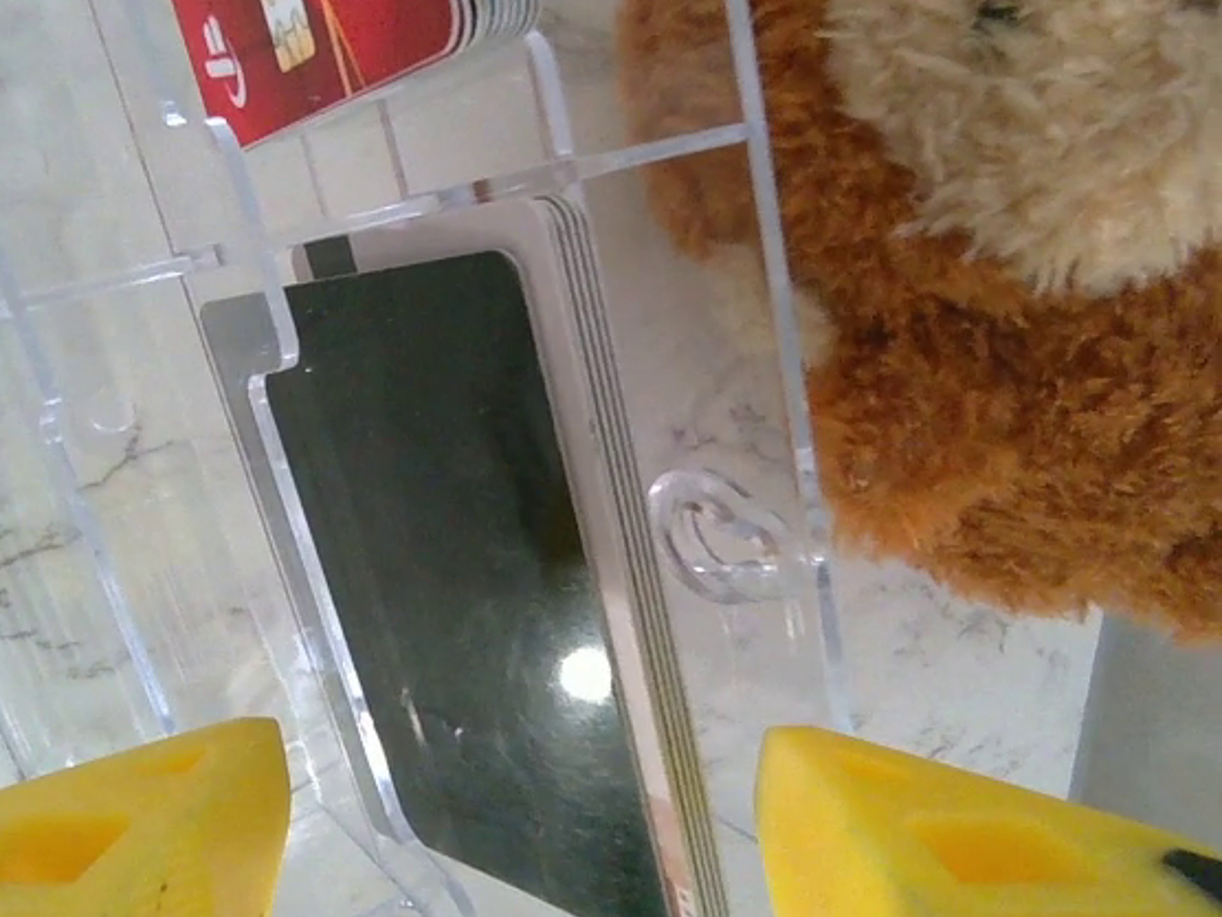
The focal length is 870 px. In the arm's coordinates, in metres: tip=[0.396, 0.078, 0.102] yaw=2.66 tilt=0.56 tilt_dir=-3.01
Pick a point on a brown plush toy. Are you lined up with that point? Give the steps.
Brown plush toy: pixel (994, 71)
Where the gripper would land: (319, 561)
Gap right in the image ≈ 0.079 m
Gap up in the image ≈ 0.084 m
Image right, in the arm's axes = (cos(yaw), sin(yaw)) = (cos(2.66), sin(2.66)) = (-0.886, 0.463)
Image up, in the arm's axes = (-sin(yaw), cos(yaw)) = (-0.463, -0.886)
Move = gap right * image right + gap up * image up = 0.079 * (-0.886, 0.463) + 0.084 * (-0.463, -0.886) = (-0.109, -0.038) m
Goal = tip + move = (0.396, 0.078) + (-0.109, -0.038) = (0.287, 0.040) m
Distance to move = sqrt((-0.109)^2 + (-0.038)^2) = 0.115 m
Lined up (within 0.02 m)? 0.115 >= 0.02, so no
